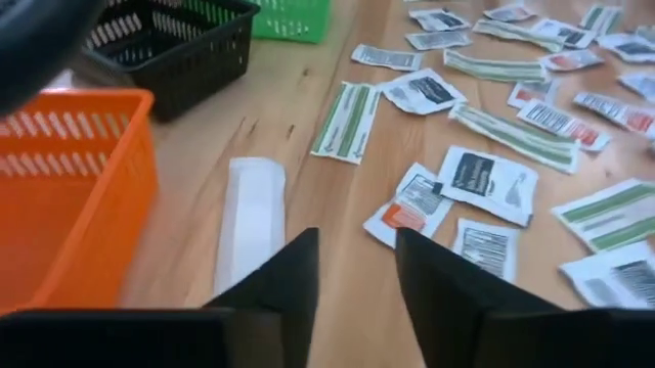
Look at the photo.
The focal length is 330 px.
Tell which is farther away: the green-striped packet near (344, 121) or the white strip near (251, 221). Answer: green-striped packet
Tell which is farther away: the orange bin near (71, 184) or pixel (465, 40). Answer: pixel (465, 40)
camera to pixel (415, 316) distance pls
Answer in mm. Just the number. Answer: 89
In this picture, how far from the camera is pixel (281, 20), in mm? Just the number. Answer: 307
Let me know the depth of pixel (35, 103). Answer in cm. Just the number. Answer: 16.5
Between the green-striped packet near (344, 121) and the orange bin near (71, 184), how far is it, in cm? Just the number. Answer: 17.9
